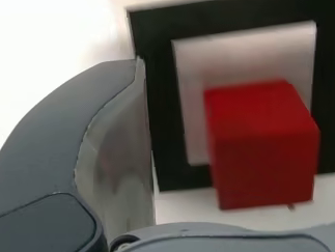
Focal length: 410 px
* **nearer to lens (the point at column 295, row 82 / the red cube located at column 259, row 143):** the red cube located at column 259, row 143
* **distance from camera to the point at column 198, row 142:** 20.8 cm
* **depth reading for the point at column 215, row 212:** 23.7 cm
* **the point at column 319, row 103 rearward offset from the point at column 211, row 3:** 3.0 cm
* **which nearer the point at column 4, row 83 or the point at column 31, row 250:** the point at column 31, row 250
